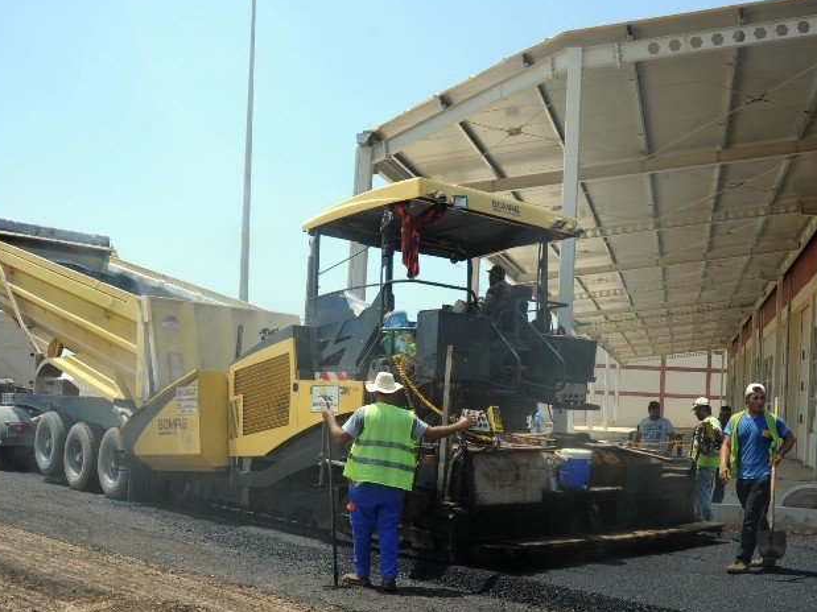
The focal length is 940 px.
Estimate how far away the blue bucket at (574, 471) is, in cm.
746.1
